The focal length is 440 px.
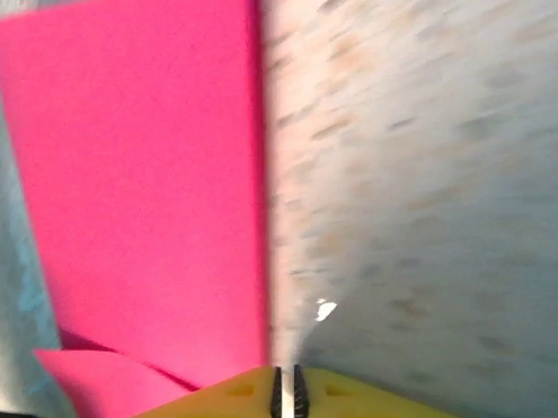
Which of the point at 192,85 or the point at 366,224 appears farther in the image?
the point at 192,85

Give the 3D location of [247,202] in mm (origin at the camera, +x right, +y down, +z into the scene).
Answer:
(-7, -1, 95)

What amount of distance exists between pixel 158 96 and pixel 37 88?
6.0cm

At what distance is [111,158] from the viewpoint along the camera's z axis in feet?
0.41

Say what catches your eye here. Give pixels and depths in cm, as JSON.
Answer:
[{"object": "sheet", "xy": [145, 176], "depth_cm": 11.6}]

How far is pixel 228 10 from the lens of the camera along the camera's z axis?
8.9 centimetres

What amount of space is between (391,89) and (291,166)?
24mm

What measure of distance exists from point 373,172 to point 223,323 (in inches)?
2.15

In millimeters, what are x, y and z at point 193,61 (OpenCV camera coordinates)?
(-19, -32, 98)

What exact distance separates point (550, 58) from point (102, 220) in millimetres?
118

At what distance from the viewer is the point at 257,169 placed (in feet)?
0.30

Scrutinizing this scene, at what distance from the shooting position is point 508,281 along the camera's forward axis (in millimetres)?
65

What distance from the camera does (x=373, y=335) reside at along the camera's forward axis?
8.1 cm

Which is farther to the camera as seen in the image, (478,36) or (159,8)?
(159,8)

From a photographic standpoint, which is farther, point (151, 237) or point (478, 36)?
point (151, 237)

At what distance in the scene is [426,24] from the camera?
0.218 feet

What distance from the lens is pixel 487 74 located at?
0.205 feet

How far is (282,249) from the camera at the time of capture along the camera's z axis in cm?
9.2
